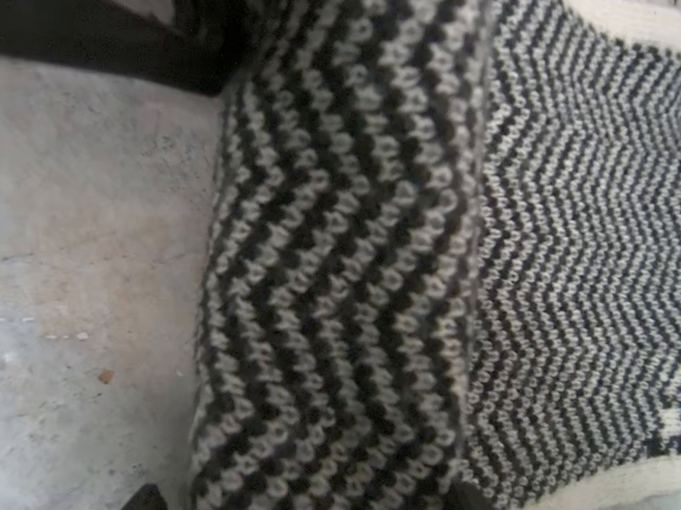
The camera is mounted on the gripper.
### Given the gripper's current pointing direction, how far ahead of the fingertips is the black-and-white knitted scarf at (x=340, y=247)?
2.0 cm

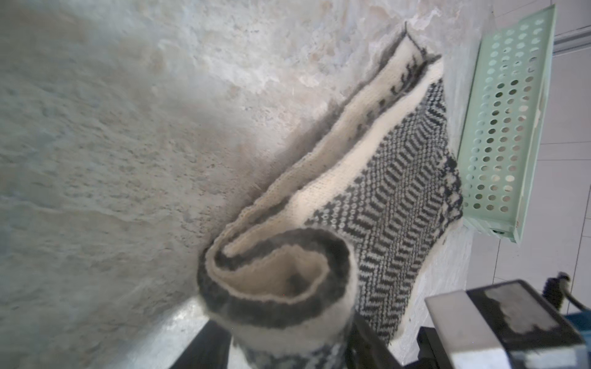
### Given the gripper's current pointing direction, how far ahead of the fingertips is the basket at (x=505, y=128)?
26.6 cm

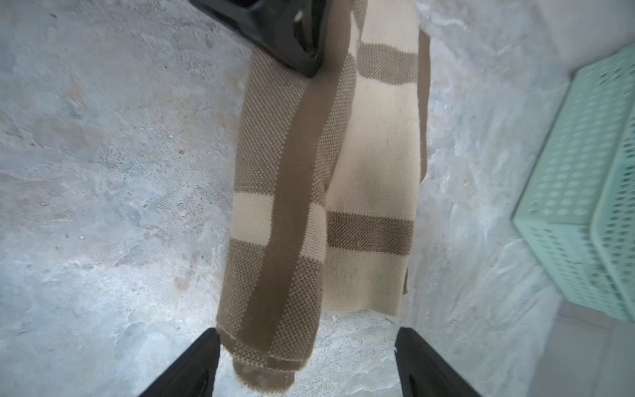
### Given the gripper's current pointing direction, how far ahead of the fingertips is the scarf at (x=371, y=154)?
15.5 cm

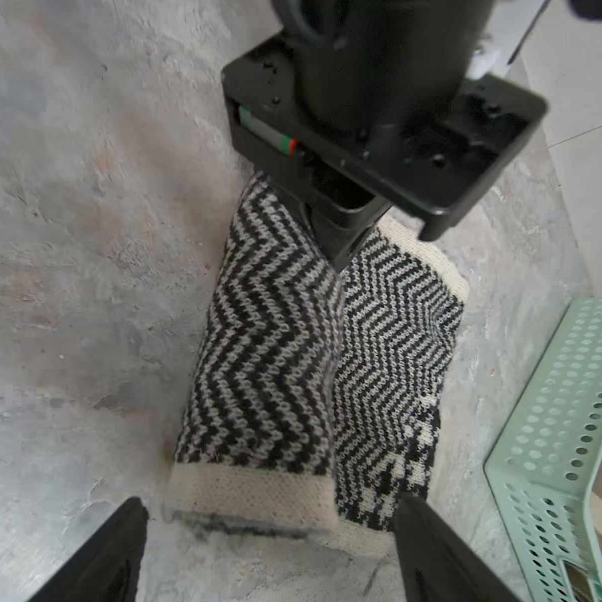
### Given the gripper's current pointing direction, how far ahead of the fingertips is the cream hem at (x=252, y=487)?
1.9 cm

